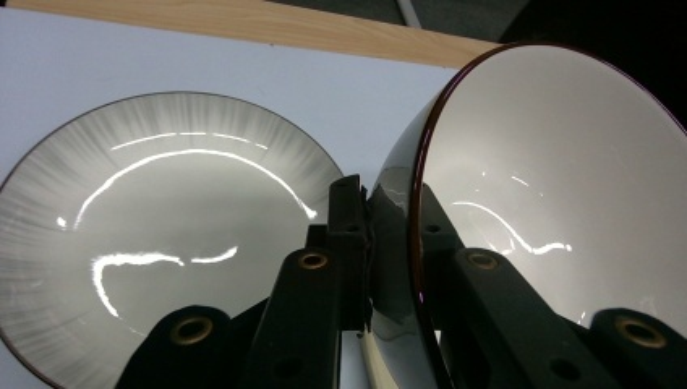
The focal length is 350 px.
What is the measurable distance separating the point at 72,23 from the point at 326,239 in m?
0.297

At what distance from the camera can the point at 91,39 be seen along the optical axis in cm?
25.7

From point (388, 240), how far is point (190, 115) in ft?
0.618

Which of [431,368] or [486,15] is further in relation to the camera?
[486,15]

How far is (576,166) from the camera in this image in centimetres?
16.5

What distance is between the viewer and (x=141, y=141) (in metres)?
0.215

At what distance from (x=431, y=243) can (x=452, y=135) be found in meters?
0.085

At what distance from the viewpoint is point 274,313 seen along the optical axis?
0.058 m

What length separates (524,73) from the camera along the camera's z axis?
0.127 m

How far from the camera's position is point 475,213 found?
0.169 m

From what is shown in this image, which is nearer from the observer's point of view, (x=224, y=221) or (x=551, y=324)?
(x=551, y=324)

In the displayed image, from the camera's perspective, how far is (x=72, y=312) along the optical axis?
0.529 ft

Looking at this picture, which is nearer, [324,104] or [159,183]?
[159,183]

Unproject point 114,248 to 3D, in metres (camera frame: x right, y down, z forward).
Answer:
(-0.122, 0.029, 0.186)

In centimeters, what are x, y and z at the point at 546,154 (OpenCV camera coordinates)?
(9.6, -1.9, 16.6)

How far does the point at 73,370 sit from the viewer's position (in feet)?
0.471

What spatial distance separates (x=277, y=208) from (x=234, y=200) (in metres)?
0.028

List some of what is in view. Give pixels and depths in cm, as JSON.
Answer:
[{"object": "bowl", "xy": [550, 177], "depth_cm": 16.9}, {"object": "plate", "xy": [162, 235], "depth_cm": 19.9}]
